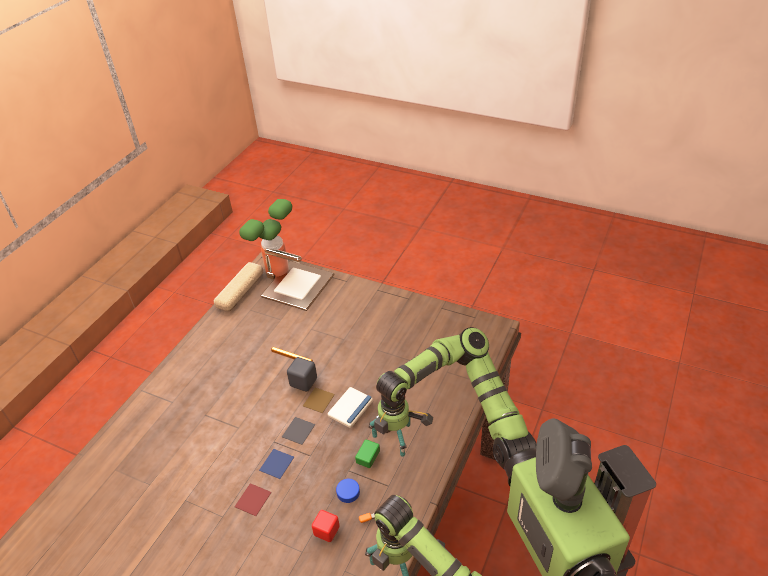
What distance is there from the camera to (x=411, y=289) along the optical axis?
13.151 feet

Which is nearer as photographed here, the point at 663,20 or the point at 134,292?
the point at 663,20

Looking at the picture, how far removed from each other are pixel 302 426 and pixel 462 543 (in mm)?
979

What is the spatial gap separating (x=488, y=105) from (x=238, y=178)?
184.4cm

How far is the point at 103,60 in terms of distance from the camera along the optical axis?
381.0cm

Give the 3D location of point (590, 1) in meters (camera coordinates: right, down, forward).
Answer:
(1.094, -1.518, 3.691)

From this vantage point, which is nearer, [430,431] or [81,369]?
[430,431]

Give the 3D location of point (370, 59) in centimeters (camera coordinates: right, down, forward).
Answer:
(-8.6, -144.8, 441.2)

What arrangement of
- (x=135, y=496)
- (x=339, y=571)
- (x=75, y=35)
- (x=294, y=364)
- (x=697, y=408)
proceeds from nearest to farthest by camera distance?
(x=339, y=571) → (x=135, y=496) → (x=294, y=364) → (x=697, y=408) → (x=75, y=35)

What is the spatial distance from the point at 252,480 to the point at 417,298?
0.981 meters

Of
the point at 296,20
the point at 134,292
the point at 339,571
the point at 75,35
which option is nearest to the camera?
the point at 339,571

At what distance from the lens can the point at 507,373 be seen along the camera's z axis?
2.773 metres

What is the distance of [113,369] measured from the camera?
12.022 feet

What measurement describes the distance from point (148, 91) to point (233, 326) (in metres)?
2.139

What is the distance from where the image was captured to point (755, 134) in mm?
3770

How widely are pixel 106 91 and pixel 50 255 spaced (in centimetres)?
96.2

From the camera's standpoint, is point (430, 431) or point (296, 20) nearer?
point (430, 431)

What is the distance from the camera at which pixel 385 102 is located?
183.80 inches

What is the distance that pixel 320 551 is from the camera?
2.021 meters

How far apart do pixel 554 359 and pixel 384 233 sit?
140.3 centimetres

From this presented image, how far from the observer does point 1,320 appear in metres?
3.635

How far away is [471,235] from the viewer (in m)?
4.348

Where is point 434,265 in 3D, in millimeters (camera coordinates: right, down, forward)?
(301, -134, 4154)
